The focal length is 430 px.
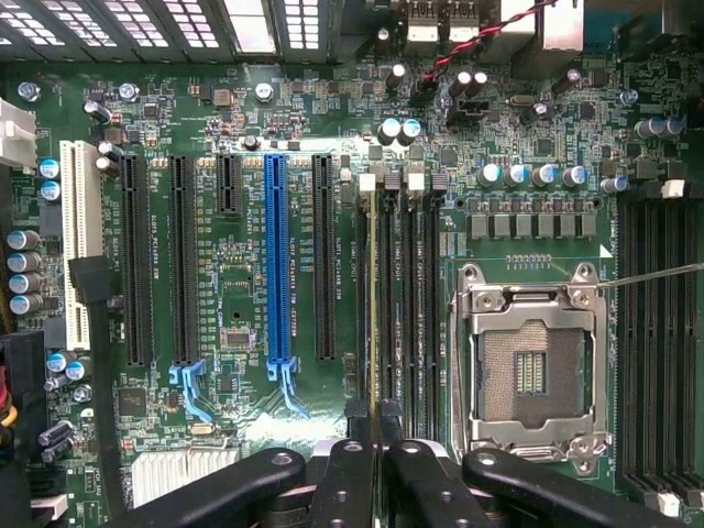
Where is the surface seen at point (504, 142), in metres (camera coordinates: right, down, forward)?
(0.071, -0.059, 0.201)

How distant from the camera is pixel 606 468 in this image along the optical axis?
208mm

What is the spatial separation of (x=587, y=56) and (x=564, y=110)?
0.091ft

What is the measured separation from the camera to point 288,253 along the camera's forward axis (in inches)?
7.63

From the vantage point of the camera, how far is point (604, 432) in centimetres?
20.5

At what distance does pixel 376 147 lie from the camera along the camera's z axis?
19.6 cm

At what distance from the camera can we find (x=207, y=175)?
19.2 centimetres

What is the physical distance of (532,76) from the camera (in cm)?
19.8

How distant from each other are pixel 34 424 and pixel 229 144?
0.473 ft

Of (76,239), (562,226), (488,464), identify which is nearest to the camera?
(488,464)

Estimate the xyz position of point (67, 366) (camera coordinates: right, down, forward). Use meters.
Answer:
(-0.121, 0.042, 0.183)

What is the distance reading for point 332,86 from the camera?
0.637 ft

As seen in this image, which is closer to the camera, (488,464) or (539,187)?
(488,464)

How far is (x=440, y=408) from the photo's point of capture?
0.200m

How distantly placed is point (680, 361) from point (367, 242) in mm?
162

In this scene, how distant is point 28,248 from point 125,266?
1.61 inches

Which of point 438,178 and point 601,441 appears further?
point 601,441

